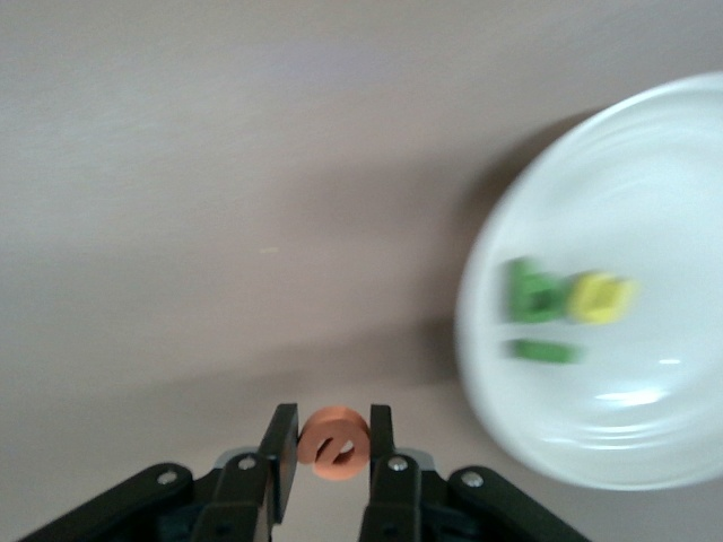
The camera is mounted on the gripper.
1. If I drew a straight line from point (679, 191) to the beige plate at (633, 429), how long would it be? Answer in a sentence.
I'd say 12.8 centimetres.
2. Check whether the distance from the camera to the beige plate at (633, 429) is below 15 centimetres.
No
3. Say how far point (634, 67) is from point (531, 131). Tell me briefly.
Roughly 5.3 centimetres in a straight line.
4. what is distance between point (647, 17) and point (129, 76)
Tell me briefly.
Estimated: 22.3 centimetres.
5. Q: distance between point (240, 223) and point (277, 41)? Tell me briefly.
Estimated: 7.9 centimetres.
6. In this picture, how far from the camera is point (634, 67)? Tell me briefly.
About 19.3 centimetres.
